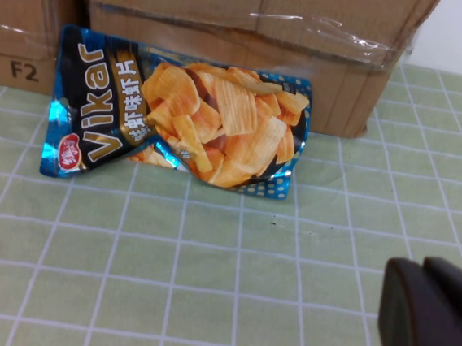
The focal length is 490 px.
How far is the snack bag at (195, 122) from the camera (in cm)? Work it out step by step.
True span ≈ 21.8 cm
Opposite edges: (53, 99), (305, 141)
Apparent span = √((305 − 53)² + (141 − 99)²) = 255 px
Depth = focal length × true span ÷ apparent span = 490 × 21.8 ÷ 255 = 41.9 cm
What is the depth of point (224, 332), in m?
0.344
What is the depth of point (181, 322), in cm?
34.5
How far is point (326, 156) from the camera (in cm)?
48.6
